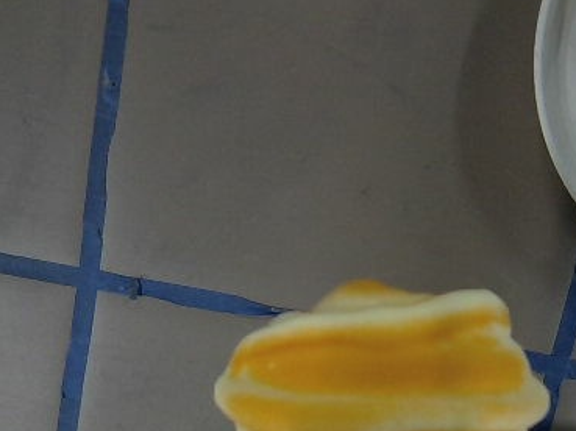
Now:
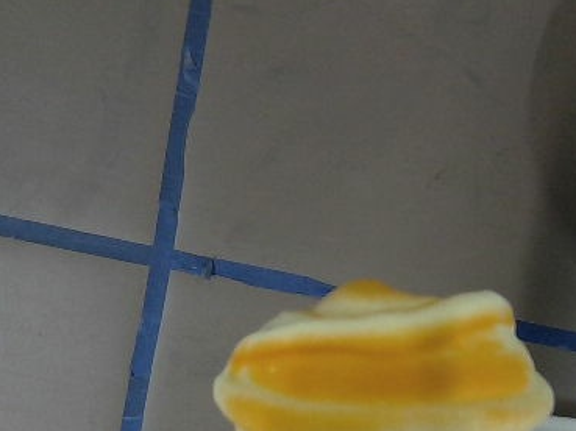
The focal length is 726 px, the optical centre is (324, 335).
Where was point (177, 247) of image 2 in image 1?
[103, 268]
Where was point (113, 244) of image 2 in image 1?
[39, 266]
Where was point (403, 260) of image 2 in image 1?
[332, 277]
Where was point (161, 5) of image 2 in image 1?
[77, 27]
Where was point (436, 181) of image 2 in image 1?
[362, 197]
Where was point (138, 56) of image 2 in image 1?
[56, 79]
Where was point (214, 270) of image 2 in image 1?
[141, 291]
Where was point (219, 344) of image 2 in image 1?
[149, 364]
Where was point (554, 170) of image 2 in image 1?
[485, 183]
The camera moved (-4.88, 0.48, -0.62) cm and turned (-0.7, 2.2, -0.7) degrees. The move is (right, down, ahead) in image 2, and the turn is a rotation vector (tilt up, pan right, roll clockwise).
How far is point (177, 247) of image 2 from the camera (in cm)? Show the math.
Same point in image 1: (103, 268)
Lens distortion: small
Corrected for the turn = (103, 268) rotated by (0.7, -2.2, 0.7) degrees = (73, 255)
Parallax in x = 73 - 177 = -104 px
Pixels from centre = 73 - 324 = -251 px
Depth = (focal length * move right - pixels from centre * move ahead) / parallax = (726 * (-4.88) - (-251) * (-0.62)) / (-104) = (-3542.88 - 155.62) / (-104) = -3698.5 / (-104) = 35.6 cm
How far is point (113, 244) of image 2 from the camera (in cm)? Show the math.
Same point in image 1: (39, 266)
Lens distortion: small
Corrected for the turn = (39, 266) rotated by (0.7, -2.2, 0.7) degrees = (7, 252)
Parallax in x = 7 - 113 = -106 px
Pixels from centre = 7 - 324 = -317 px
Depth = (focal length * move right - pixels from centre * move ahead) / parallax = (726 * (-4.88) - (-317) * (-0.62)) / (-106) = (-3542.88 - 196.54) / (-106) = -3739.42 / (-106) = 35.3 cm
